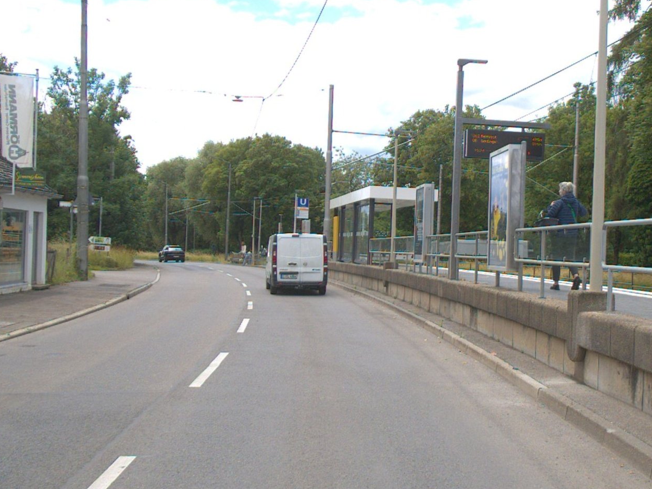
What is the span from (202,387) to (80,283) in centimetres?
2269

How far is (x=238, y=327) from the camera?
650 inches

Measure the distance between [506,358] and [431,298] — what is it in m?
8.27

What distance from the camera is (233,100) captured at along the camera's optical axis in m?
43.1

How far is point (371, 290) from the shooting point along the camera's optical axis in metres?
28.8

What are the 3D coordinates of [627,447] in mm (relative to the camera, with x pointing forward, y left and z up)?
(6233, -2275, -1458)

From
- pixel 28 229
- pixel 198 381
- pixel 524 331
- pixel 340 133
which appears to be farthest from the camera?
pixel 340 133

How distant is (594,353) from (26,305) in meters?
15.0

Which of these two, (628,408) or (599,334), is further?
(599,334)

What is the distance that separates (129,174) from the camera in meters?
58.5

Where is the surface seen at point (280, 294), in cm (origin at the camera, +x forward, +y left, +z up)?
(2839, 150, -160)

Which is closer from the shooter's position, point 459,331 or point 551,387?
point 551,387

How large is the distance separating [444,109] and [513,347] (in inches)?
2412

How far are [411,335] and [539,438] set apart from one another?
27.8 ft

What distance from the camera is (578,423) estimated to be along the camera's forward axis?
7.38 metres

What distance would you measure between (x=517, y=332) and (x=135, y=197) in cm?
4841

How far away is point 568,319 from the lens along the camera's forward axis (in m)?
9.19

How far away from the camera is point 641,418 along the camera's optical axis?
686 cm

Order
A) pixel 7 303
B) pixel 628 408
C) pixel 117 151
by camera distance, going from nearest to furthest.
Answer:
pixel 628 408, pixel 7 303, pixel 117 151

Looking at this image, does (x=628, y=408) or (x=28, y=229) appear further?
(x=28, y=229)

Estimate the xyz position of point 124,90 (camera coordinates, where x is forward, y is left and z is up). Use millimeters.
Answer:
(54868, 12887, 9425)

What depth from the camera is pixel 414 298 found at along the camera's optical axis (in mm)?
21282

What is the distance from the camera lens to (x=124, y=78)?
180 ft
